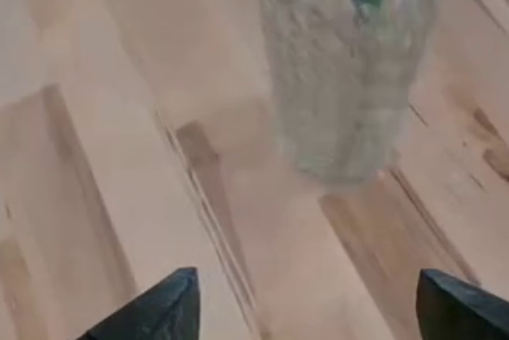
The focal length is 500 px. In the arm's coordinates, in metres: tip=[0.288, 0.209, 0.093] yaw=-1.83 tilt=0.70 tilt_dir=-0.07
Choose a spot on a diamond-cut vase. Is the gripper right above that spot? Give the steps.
Diamond-cut vase: pixel (353, 45)
Going straight down, the gripper lands at: (332, 325)
Gap right in the image: about 0.011 m
Gap up in the image: about 0.063 m
Image right, in the arm's axes = (cos(yaw), sin(yaw)) = (cos(-1.83), sin(-1.83)) = (-0.256, -0.967)
Image up, in the arm's axes = (-sin(yaw), cos(yaw)) = (0.967, -0.256)
Move = gap right * image right + gap up * image up = 0.011 * (-0.256, -0.967) + 0.063 * (0.967, -0.256) = (0.058, -0.027) m
Goal = tip + move = (0.288, 0.209) + (0.058, -0.027) = (0.346, 0.182) m
Length of the move = sqrt(0.058^2 + (-0.027)^2) = 0.064 m
Lined up (within 0.02 m)? 0.064 >= 0.02, so no
